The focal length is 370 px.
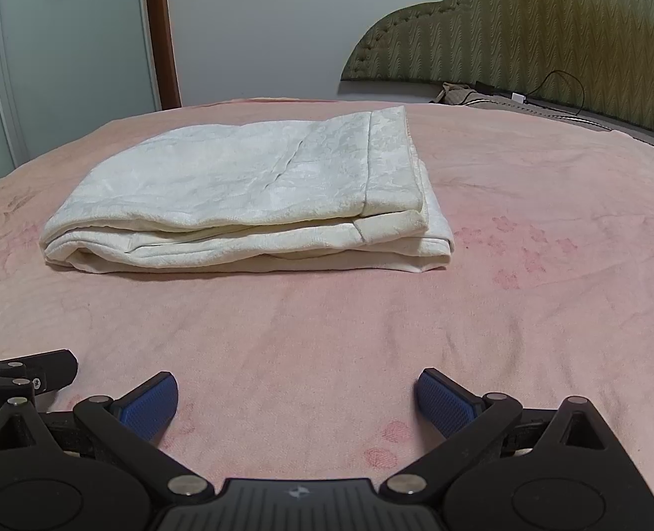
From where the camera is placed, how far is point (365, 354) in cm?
15.7

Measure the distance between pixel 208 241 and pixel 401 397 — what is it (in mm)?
133

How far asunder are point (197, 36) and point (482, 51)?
47.29 inches

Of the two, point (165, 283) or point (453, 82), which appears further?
point (453, 82)

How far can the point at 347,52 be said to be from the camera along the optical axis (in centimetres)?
134.4

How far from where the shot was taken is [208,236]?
0.670 feet

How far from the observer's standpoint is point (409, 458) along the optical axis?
114 millimetres

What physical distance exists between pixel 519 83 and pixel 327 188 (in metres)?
1.432

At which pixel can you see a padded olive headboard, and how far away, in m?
(552,44), 1.090 m

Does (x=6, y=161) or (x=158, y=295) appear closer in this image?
(x=158, y=295)

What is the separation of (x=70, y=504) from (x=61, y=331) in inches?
6.71

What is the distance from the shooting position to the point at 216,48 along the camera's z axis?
1396 millimetres

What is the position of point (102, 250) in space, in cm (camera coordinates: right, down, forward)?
(-13.7, -1.1, 19.8)

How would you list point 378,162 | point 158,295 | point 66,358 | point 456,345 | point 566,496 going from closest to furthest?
point 566,496 < point 66,358 < point 456,345 < point 158,295 < point 378,162

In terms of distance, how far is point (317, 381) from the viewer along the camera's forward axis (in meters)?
0.145

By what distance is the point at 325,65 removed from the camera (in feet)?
4.562

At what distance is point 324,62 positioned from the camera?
138.3 cm

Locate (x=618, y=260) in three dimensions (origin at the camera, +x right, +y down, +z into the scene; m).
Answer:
(0.218, -0.009, 0.215)
